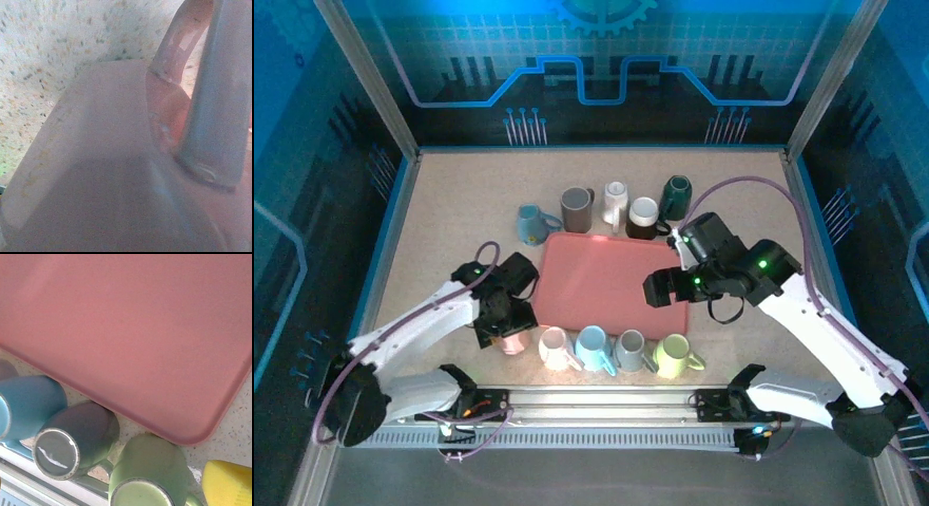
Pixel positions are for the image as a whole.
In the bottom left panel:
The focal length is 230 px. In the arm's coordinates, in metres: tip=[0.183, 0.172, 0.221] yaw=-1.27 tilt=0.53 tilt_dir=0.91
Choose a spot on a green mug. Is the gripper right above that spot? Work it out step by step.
Green mug: pixel (143, 497)
Going straight down, the gripper lands at: (151, 409)
Offset right in the image ≈ 0.002 m
Offset up in the image ≈ -0.064 m
Image right, in the arm's axes = (cos(yaw), sin(yaw)) = (cos(-1.27), sin(-1.27)) = (0.296, -0.955)
Image up, in the arm's axes = (-sin(yaw), cos(yaw)) = (0.955, 0.296)
Move = offset right × image right + offset up × image up = 0.002 × (0.296, -0.955) + (-0.064) × (0.955, 0.296) = (-0.061, -0.021) m
Goal = tip + move = (0.183, 0.172) + (-0.061, -0.021) = (0.122, 0.151) m
Distance to move = √((-0.061)² + (-0.021)²) = 0.065 m
Lined up (within 0.02 m)? 0.065 ≥ 0.02, so no
